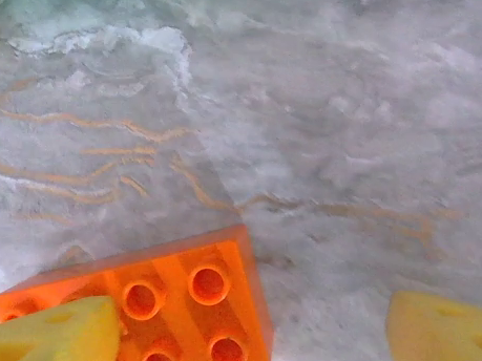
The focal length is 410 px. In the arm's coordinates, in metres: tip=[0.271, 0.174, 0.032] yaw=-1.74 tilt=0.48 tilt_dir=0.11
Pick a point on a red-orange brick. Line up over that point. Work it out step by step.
Red-orange brick: pixel (172, 321)
Where the gripper would land: (252, 314)
Gap right in the picture ≈ -0.018 m
Gap up in the picture ≈ -0.002 m
Picture right, in the arm's axes = (cos(yaw), sin(yaw)) = (cos(-1.74), sin(-1.74)) = (-0.168, -0.986)
Picture up, in the arm's axes = (-sin(yaw), cos(yaw)) = (0.986, -0.168)
Move = gap right × picture right + gap up × picture up = -0.018 × (-0.168, -0.986) + (-0.002) × (0.986, -0.168) = (0.001, 0.018) m
New position = tip + move = (0.271, 0.174) + (0.001, 0.018) = (0.272, 0.192) m
Length of the move = √(0.001² + 0.018²) = 0.018 m
Lined up to begin with (within 0.02 m)? 0.018 < 0.02, so yes
